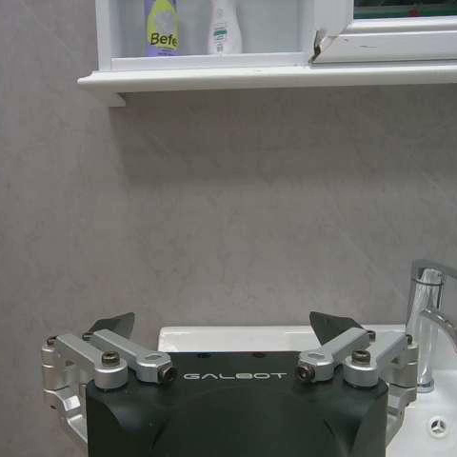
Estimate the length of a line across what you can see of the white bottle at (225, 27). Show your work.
Actual size ≈ 3.9 cm
Endpoints: (210, 27), (239, 27)
Apparent size = 239 - 210 = 29 px
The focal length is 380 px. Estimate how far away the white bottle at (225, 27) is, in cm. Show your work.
Distance from the camera = focal length · actual size / apparent size = 380 · 3.9 / 29 = 51.1 cm
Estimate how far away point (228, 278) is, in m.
0.617
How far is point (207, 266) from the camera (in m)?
0.615
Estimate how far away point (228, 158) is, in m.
0.589
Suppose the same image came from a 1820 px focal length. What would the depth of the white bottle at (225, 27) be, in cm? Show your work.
Distance from the camera = focal length · actual size / apparent size = 1820 · 3.9 / 29 = 244.8 cm
